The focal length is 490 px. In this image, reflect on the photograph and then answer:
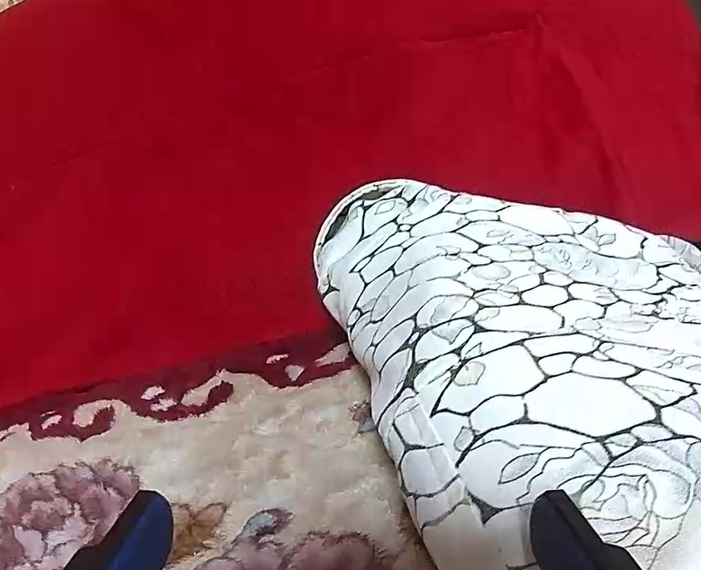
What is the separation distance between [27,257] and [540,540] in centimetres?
50.0

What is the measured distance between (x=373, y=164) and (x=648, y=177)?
283 mm

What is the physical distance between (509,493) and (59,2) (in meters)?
0.67

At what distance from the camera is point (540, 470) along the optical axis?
0.12m

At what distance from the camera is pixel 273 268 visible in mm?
417

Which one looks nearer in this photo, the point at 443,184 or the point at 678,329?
the point at 678,329

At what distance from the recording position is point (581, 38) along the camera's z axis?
44.8 cm

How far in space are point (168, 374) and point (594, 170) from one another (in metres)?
0.43

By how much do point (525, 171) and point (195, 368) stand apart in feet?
1.10

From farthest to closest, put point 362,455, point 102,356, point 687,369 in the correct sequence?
1. point 102,356
2. point 362,455
3. point 687,369

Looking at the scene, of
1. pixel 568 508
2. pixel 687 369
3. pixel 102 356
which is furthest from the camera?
pixel 102 356

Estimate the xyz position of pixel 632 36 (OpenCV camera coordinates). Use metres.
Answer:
(0.329, -0.310, 0.456)

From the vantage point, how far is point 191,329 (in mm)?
407

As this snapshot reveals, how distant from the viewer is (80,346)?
0.41 meters

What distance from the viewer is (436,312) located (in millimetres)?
204

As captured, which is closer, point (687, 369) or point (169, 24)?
point (687, 369)

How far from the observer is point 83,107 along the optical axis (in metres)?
0.44

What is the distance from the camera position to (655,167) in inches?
16.90

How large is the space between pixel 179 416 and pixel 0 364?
25.4cm

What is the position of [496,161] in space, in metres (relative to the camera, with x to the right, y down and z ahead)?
(0.132, -0.116, 0.424)

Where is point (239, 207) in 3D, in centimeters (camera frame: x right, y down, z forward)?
(-9.8, -7.1, 42.5)

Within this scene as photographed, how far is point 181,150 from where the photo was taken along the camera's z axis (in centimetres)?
43.3

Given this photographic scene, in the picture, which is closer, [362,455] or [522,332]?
[522,332]
